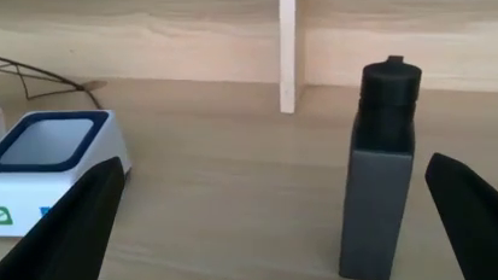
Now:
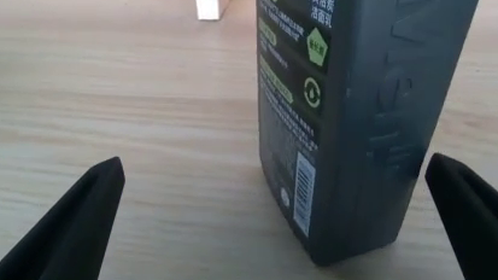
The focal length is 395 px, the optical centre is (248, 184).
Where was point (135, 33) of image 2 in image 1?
[239, 120]
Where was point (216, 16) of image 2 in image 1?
[292, 110]
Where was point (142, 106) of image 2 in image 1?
[254, 167]
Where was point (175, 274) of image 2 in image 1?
[288, 249]
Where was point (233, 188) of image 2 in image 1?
[312, 212]
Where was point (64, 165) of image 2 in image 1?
[219, 198]
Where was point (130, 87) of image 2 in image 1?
[244, 155]
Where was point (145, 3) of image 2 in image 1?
[241, 99]
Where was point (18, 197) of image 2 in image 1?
[199, 212]
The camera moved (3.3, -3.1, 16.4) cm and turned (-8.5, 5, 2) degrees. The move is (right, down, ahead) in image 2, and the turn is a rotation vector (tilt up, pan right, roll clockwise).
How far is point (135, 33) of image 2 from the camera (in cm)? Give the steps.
Same point in image 1: (239, 120)
Lens distortion: small
Corrected for the turn = (239, 120) rotated by (8.5, -5, -2) degrees = (200, 58)
Shift in x = 200 - 135 = 65 px
Pixels from centre = 200 - 248 = -48 px
Depth = (focal length * move right - pixels from centre * move ahead) / shift = (395 * 3.3 - (-48) * 16.4) / 65 = (1303.5 - (-787.2)) / 65 = 2090.7 / 65 = 32.2 cm
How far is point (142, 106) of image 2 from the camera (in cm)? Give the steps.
Same point in image 1: (254, 167)
Lens distortion: small
Corrected for the turn = (254, 167) rotated by (8.5, -5, -2) degrees = (218, 108)
Shift in x = 218 - 142 = 76 px
Pixels from centre = 218 - 248 = -30 px
Depth = (focal length * move right - pixels from centre * move ahead) / shift = (395 * 3.3 - (-30) * 16.4) / 76 = (1303.5 - (-492)) / 76 = 1795.5 / 76 = 23.6 cm
